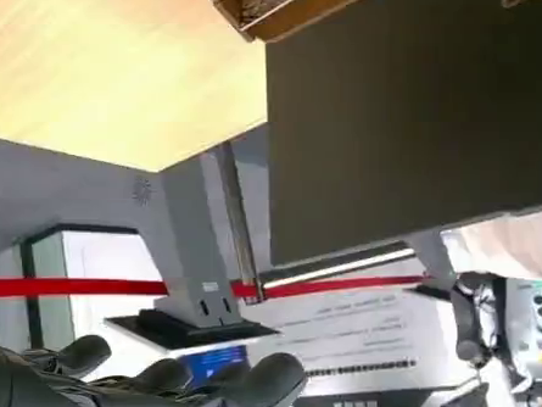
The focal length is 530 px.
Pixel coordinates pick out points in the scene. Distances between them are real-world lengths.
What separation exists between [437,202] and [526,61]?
7.8cm

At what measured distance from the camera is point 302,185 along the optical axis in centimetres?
31.7

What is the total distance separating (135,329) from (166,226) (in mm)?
294

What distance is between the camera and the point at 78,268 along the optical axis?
2.707 meters

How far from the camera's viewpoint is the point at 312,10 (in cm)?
24.7

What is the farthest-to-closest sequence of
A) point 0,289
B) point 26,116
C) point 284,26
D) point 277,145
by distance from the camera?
point 0,289 > point 26,116 > point 277,145 > point 284,26

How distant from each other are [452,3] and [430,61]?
0.115ft

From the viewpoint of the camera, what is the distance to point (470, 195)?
0.879ft

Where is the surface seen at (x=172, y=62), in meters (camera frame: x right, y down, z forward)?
(-0.094, -0.132, 0.498)

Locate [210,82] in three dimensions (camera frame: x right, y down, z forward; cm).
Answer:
(-6.5, -12.6, 55.5)

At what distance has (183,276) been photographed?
1396mm

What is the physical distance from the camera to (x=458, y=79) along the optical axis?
0.964 ft

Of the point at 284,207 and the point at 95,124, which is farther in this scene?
the point at 95,124

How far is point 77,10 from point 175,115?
248mm

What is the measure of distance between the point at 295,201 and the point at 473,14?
5.23 inches

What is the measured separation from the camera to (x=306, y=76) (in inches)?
13.69

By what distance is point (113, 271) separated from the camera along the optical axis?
2864 millimetres

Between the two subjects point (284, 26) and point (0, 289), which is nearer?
point (284, 26)

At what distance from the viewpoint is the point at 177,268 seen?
55.31 inches

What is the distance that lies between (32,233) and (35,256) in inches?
8.10

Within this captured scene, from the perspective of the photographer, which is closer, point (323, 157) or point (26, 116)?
point (323, 157)

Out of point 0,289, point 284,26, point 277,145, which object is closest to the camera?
point 284,26

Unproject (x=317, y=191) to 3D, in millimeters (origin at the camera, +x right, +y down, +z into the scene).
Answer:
(25, -6, 311)
